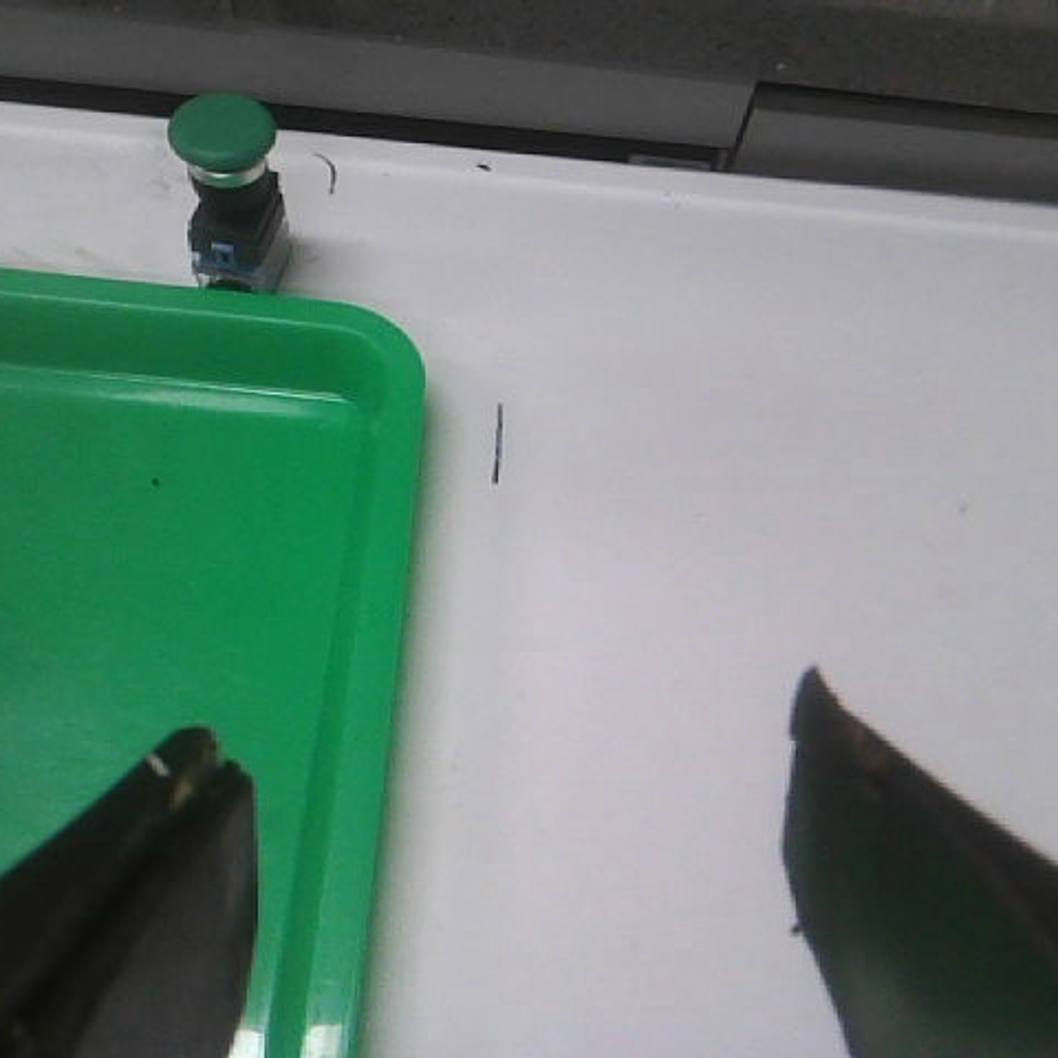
**how wide is the green button, more than 0.016 m?**
Yes

**Give me the depth of the green button. Use a full sentence.**
From the viewpoint of this photo, the green button is 0.385 m away.

